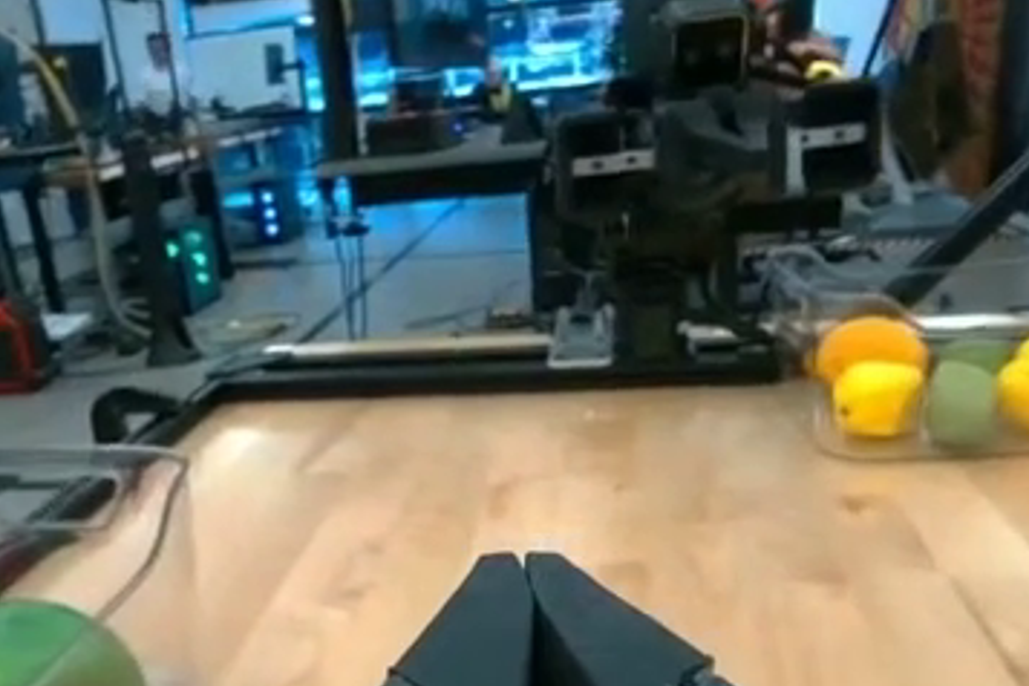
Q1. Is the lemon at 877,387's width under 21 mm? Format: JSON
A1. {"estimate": false}

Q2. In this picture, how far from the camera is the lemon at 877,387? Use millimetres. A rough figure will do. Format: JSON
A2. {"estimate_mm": 588}

